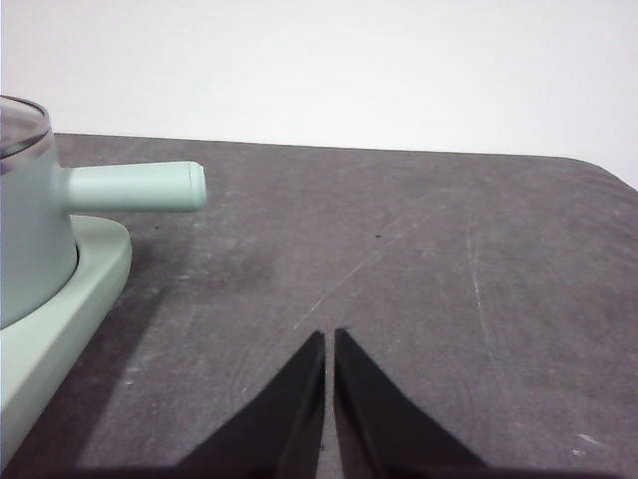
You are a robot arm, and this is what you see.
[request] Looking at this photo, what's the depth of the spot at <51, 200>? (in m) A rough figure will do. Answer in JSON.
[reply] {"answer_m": 0.25}
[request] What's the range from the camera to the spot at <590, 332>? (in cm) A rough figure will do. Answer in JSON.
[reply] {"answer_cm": 35}
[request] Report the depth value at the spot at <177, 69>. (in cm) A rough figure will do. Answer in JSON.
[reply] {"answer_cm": 66}
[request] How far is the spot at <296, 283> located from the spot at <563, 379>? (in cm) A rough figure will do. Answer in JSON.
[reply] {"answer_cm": 21}
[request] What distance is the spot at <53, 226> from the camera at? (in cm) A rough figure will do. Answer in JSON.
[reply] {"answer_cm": 26}
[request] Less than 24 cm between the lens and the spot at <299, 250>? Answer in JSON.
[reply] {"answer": false}
